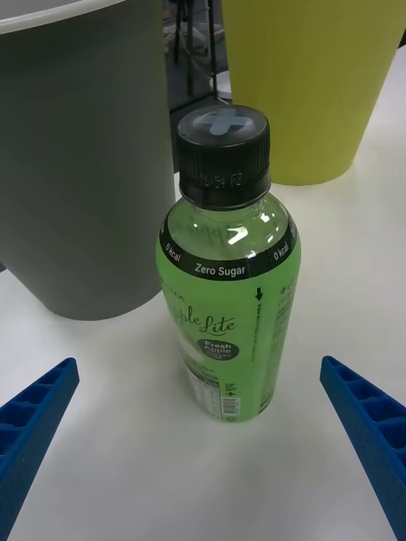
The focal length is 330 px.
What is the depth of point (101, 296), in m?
0.286
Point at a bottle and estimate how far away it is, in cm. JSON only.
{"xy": [228, 265], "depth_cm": 11.8}
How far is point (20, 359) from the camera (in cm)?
29.2
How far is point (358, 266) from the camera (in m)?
0.325
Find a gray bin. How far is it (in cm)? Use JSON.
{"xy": [86, 181], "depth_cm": 20.1}
